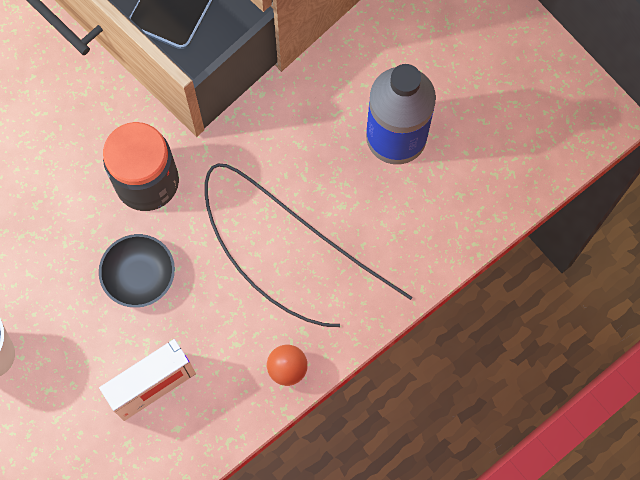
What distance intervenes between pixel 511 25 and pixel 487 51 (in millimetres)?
43

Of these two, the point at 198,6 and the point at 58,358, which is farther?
the point at 198,6

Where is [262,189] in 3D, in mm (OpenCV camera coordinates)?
(-63, -56, 1359)

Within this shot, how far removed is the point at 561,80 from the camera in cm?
140.0

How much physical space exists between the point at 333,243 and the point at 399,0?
30.4cm

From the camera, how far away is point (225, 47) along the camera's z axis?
140.3 centimetres

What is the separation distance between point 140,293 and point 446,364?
2.398ft

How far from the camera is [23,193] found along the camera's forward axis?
4.469ft

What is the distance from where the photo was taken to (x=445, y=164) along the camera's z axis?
1372 mm

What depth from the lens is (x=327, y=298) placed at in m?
1.329

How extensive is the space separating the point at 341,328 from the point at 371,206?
0.141 metres

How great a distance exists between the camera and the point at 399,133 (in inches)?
50.46

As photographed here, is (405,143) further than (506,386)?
No

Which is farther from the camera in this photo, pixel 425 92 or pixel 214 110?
pixel 214 110

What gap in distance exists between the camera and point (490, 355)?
1.933 metres

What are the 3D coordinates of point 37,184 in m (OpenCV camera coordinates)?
(-0.312, -0.061, 1.365)

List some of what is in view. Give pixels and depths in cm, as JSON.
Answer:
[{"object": "ball", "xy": [287, 365], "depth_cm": 126.5}, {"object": "jar", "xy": [140, 166], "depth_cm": 126.7}]

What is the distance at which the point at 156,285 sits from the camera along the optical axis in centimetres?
132.8
